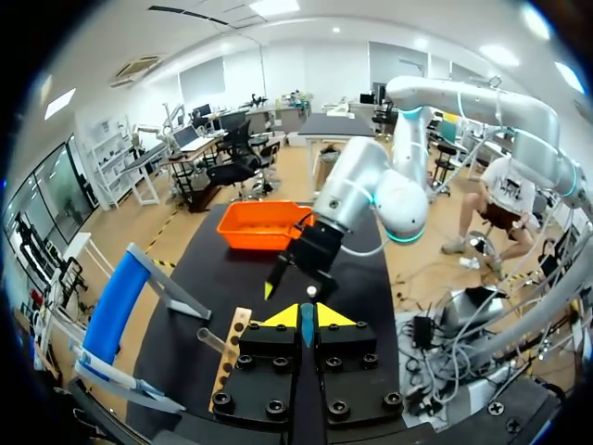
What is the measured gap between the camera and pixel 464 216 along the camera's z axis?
133.5 centimetres

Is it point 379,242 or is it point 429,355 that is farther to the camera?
point 429,355

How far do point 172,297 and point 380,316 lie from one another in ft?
1.969

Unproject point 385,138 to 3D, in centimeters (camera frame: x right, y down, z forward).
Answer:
(175.1, -207.4, 375.8)

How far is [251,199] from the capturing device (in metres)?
2.170

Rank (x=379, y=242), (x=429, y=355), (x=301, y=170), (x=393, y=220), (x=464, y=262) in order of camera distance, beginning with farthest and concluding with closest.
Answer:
(x=301, y=170)
(x=464, y=262)
(x=429, y=355)
(x=379, y=242)
(x=393, y=220)

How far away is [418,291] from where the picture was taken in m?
1.266

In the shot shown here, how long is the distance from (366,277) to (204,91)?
594.4cm

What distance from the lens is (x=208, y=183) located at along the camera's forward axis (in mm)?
2440

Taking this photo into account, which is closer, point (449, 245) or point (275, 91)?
point (449, 245)

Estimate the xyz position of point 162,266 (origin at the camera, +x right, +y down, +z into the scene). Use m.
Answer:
(-1.412, 0.335, 1.536)

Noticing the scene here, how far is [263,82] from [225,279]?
16.936 ft

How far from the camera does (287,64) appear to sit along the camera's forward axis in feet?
11.298

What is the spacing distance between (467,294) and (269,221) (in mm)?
1170

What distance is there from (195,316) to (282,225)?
0.418m

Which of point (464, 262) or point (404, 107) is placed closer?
point (404, 107)

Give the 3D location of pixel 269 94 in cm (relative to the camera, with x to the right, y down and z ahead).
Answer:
(-94.4, -348.0, 400.7)

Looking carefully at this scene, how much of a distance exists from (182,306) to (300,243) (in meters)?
0.405

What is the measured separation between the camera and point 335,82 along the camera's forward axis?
373.0 centimetres

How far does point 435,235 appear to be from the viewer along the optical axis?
167.0cm

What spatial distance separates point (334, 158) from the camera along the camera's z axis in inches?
88.34

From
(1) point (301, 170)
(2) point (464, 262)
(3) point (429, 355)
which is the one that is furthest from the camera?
(1) point (301, 170)

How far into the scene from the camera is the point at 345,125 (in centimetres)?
182.5
